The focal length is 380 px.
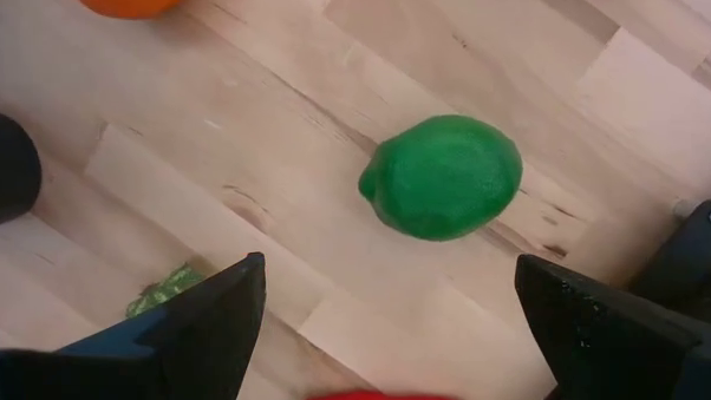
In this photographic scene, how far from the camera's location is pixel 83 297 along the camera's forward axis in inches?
11.41

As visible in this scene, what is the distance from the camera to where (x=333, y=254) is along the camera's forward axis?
262 millimetres

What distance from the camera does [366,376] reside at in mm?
273

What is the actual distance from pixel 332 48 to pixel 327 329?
19.0 centimetres

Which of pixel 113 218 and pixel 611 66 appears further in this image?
pixel 113 218

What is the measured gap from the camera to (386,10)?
23.6 centimetres

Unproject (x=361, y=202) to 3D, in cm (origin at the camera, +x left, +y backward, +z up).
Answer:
(-0.4, -25.5, -0.2)

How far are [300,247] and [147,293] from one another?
0.116 m

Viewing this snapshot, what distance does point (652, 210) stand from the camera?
236 millimetres

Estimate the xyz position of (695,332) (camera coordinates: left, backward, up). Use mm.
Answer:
(-56, -62, -22)

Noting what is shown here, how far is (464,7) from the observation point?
0.231 metres

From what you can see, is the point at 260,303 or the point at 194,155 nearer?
the point at 260,303

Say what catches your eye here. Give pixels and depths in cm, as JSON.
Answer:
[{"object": "lime", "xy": [443, 178], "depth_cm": 18.9}]

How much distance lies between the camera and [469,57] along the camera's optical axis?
0.235 meters

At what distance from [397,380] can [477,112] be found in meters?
0.192

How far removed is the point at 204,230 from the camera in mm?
271

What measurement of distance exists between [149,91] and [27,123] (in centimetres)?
9.7

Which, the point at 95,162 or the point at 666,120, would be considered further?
the point at 95,162
